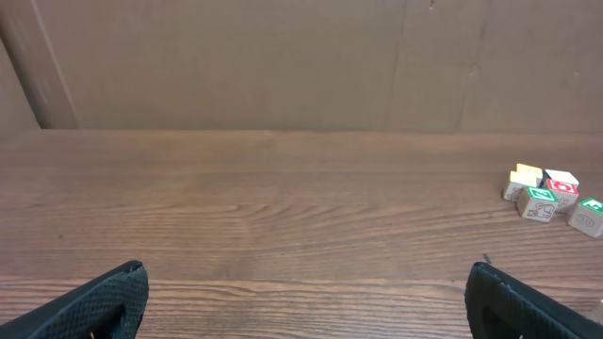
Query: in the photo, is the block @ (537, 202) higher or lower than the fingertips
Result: higher
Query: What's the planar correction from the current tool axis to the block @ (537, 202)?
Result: right: 0.287 m, down: 0.126 m
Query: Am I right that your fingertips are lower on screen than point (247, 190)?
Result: yes
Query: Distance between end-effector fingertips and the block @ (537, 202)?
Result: 0.398 m
